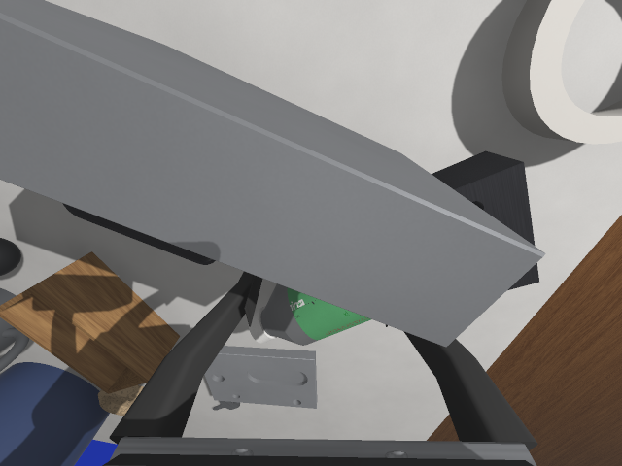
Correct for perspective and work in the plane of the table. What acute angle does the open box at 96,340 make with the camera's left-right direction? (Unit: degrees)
62°

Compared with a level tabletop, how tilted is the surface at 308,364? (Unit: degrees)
1°

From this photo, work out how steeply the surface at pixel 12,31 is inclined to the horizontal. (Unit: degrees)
0°

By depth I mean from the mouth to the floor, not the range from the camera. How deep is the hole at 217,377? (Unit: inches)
0.2 inches

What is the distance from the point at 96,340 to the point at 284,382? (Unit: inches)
8.0 inches

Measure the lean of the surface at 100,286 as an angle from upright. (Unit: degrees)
0°

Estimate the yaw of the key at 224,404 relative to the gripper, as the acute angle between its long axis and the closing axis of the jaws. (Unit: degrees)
35°

